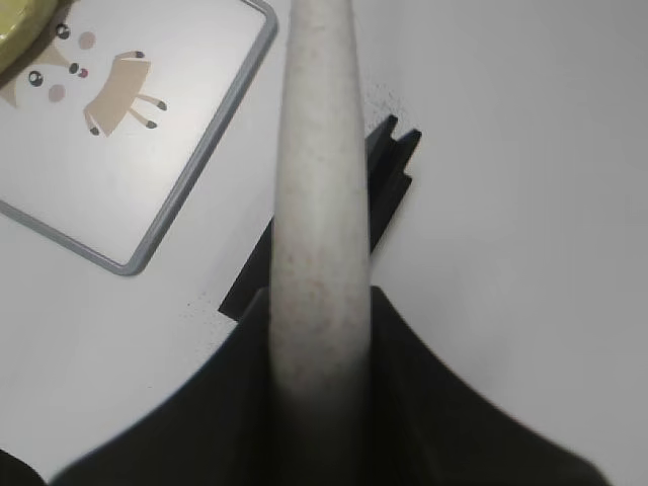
From where this photo was taken, how far away is the knife handle at 315,203? A rough figure will do.
7 cm
Now find how far the spot at pixel 335,402 is from the knife handle at 315,203. A rough figure will do.
3 cm
Would you say the spot at pixel 448,263 or the spot at pixel 335,402 is farther from the camera?
The spot at pixel 448,263
